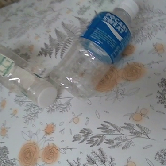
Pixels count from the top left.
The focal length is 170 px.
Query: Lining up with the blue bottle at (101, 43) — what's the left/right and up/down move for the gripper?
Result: Right: 27 millimeters / up: 34 millimeters
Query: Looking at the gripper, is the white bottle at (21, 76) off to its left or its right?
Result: Left
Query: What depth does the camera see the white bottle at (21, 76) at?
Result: 279 millimeters
